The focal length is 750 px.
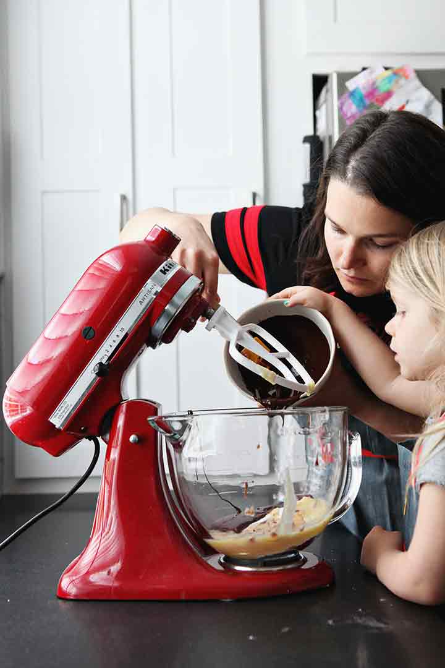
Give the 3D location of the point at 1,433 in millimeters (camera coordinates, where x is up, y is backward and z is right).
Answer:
(-343, -2592, -764)

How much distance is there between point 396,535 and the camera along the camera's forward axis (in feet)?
2.66

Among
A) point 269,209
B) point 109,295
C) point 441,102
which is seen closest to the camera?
point 109,295

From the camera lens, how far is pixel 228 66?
8.55 feet

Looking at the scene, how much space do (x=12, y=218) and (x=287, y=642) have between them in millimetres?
2246

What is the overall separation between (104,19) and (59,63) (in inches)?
8.5

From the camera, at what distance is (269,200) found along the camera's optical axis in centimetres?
263

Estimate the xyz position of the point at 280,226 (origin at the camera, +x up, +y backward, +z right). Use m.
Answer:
(0.21, -1.46, 0.11)

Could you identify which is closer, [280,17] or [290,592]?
[290,592]

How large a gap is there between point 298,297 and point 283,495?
1.09 ft

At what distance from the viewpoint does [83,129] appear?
8.53 ft

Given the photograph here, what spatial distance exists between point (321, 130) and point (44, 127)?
96 centimetres

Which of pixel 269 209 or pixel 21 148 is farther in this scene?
pixel 21 148

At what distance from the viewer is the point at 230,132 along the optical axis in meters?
2.61

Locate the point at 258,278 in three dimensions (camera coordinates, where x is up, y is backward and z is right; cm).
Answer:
(11, -150, 7)

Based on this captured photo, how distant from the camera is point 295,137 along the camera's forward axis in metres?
2.62

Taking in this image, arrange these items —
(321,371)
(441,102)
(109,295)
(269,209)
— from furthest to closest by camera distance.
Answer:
(441,102), (269,209), (321,371), (109,295)

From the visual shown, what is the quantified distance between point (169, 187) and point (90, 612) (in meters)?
2.07

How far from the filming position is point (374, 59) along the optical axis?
2.59 metres

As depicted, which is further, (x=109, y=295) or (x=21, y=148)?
(x=21, y=148)

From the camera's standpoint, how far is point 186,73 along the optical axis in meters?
2.60

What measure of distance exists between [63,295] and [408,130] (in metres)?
1.72

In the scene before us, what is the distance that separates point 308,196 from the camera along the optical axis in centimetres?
243
